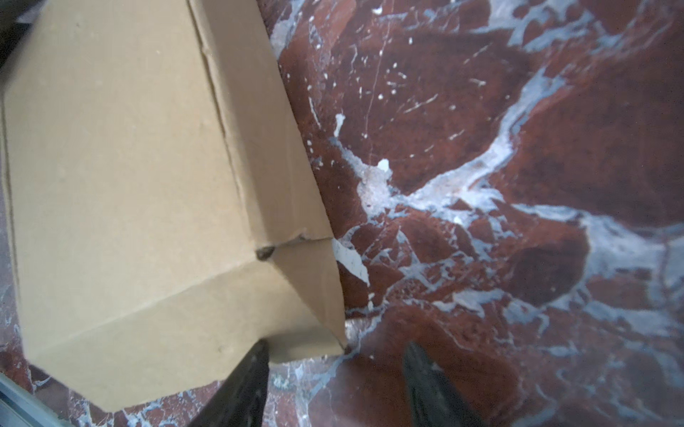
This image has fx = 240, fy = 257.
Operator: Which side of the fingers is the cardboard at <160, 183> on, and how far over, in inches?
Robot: 2.4 inches left, roughly.
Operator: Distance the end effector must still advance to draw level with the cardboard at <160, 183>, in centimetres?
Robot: 2.2 centimetres.
